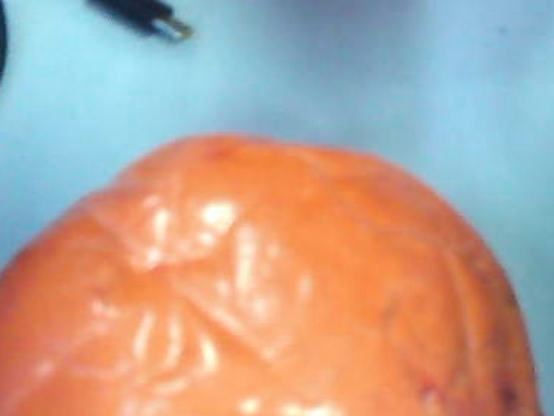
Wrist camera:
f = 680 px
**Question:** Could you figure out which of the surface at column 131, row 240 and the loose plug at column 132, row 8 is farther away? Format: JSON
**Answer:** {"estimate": "loose plug at column 132, row 8"}

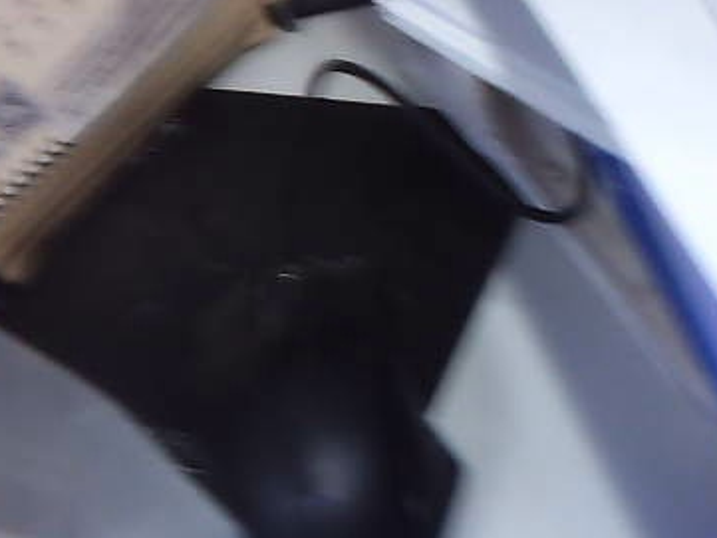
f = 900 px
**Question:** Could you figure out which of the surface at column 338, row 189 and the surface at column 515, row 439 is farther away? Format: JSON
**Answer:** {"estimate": "surface at column 338, row 189"}

